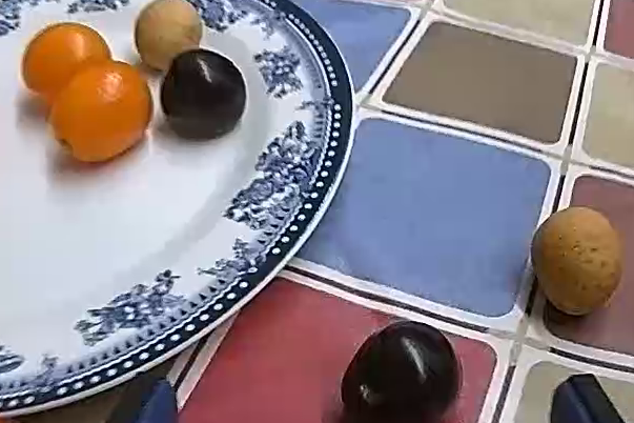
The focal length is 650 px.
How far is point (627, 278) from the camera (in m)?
0.179
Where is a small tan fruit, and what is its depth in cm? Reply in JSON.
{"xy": [578, 248], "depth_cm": 15.8}
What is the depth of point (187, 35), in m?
0.226
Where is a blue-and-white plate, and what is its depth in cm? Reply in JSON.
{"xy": [53, 278], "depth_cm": 16.8}
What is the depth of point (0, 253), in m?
0.174
